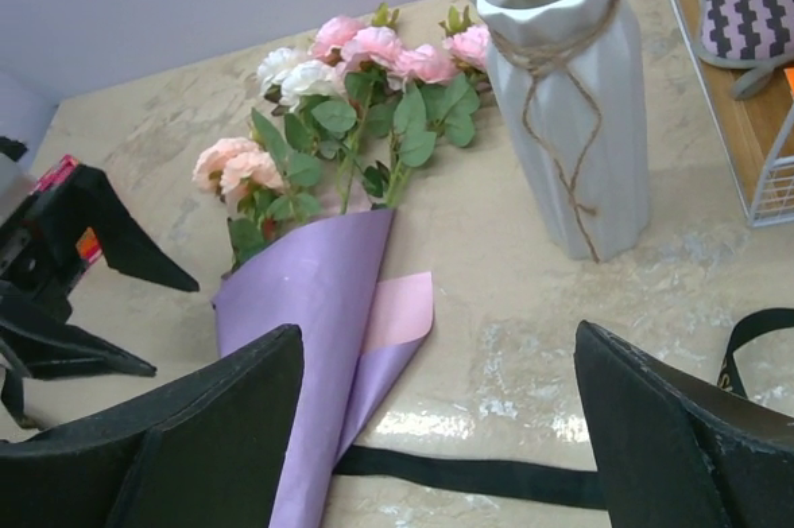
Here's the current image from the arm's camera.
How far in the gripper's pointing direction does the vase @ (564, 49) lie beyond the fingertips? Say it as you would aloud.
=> Fifteen centimetres.
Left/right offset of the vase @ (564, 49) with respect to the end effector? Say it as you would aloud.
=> Right: six centimetres.
